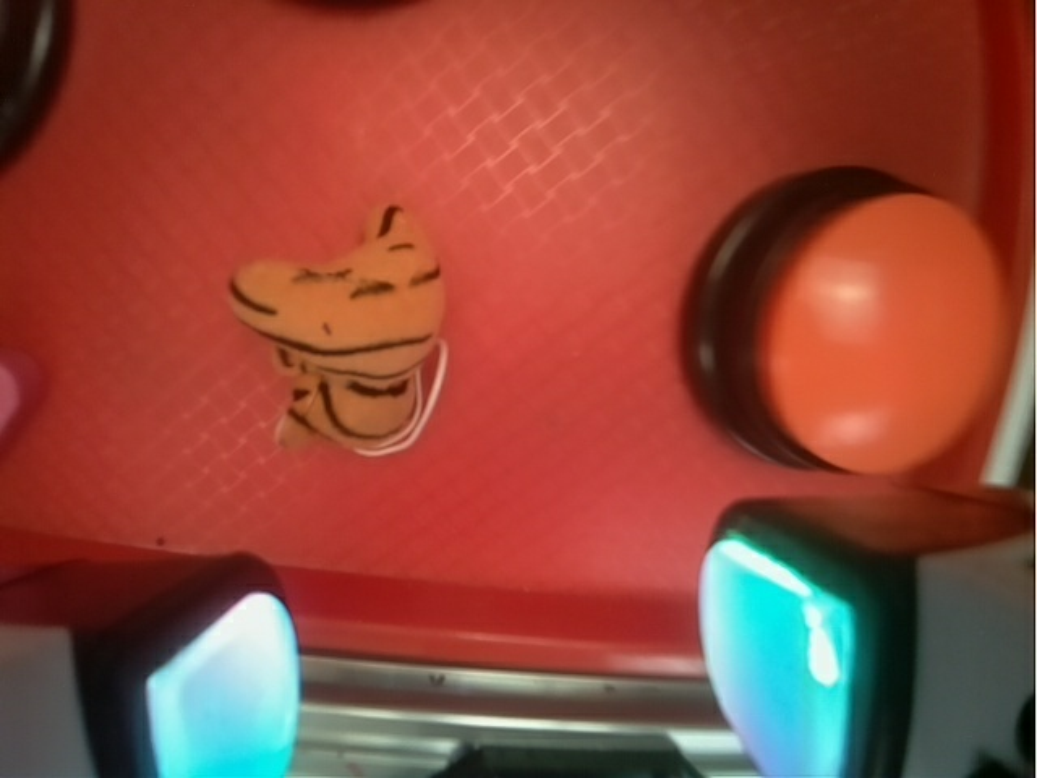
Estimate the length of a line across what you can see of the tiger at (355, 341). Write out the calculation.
True span ≈ 3.9 cm
Endpoints: (280, 367), (442, 311)
Span in the image = √((442 - 280)² + (367 - 311)²) = 171 px
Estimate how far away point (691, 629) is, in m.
0.17
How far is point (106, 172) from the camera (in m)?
0.13
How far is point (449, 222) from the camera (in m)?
0.14
